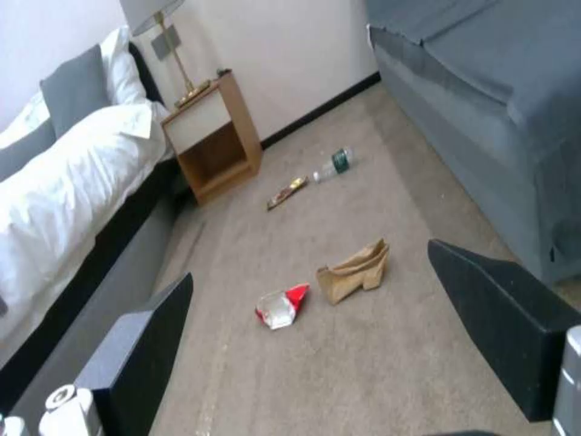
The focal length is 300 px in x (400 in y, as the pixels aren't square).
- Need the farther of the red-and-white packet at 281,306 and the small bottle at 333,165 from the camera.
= small bottle
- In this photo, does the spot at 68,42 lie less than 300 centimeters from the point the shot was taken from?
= yes
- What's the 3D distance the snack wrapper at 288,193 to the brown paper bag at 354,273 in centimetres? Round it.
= 62
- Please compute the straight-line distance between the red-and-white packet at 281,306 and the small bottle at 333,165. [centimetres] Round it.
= 58
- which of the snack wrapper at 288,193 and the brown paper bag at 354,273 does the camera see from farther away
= snack wrapper
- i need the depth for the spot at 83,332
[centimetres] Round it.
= 98
